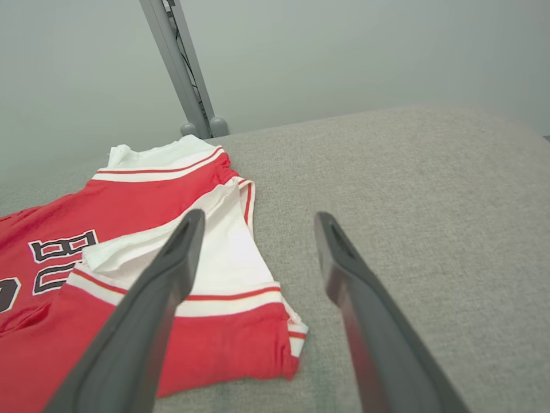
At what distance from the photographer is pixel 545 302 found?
176 millimetres

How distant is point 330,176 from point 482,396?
18.9cm

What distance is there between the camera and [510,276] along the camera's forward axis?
18.9 centimetres

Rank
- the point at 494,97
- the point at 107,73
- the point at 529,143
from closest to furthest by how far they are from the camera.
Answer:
the point at 529,143
the point at 107,73
the point at 494,97

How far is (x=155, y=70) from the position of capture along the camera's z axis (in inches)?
21.05

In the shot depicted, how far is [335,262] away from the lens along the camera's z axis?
8.4cm

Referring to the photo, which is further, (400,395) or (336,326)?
(336,326)

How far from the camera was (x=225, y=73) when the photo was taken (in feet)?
1.821

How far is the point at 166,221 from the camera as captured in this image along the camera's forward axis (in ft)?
0.824

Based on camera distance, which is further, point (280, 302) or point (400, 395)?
point (280, 302)

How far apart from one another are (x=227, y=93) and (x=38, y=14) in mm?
353

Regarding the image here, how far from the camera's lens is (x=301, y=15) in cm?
48.7

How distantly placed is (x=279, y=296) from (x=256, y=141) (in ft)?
0.703

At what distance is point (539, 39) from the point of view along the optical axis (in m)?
0.530

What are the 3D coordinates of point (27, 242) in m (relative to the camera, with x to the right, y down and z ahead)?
(-0.239, 0.035, 0.254)

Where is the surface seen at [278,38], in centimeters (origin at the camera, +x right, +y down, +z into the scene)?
(0.7, -31.3, 51.3)

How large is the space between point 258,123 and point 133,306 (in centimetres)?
61.7

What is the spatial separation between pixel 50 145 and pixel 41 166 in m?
0.082

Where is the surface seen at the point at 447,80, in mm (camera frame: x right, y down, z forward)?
(359, -264, 586)

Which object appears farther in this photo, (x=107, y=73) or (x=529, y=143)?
(x=107, y=73)

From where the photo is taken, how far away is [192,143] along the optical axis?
0.345 m

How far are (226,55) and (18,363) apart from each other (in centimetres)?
54.1

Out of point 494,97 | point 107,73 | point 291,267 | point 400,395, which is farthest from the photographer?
point 494,97
